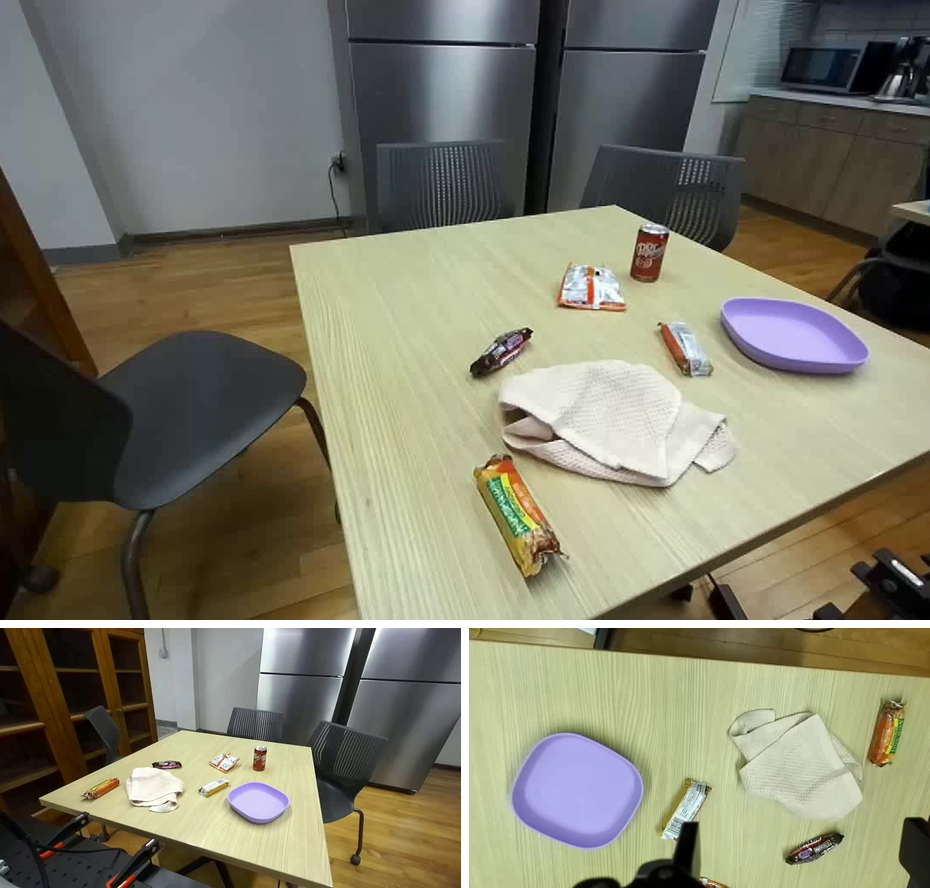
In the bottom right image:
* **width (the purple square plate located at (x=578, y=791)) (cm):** 18.6
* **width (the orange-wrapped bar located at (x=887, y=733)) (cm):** 4.7
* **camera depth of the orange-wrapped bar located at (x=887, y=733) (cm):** 67.8
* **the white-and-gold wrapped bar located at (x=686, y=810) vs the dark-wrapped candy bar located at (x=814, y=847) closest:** white-and-gold wrapped bar
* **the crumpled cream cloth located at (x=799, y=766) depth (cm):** 67.5
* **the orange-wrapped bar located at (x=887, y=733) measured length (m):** 0.121
